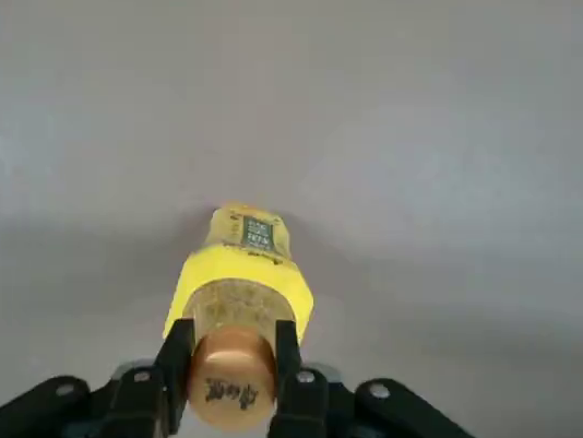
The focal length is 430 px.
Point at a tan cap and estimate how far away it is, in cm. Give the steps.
Location: (233, 365)
Endpoints: (232, 326), (232, 429)
Size in pixels = 429 - 326 = 103 px
Actual size ≈ 3.2 cm
Distance from the camera = focal length · actual size / size in pixels = 430 · 3.2 / 103 = 13.4 cm
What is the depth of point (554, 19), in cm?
39.2
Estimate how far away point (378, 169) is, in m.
0.39
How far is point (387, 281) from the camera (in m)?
0.38
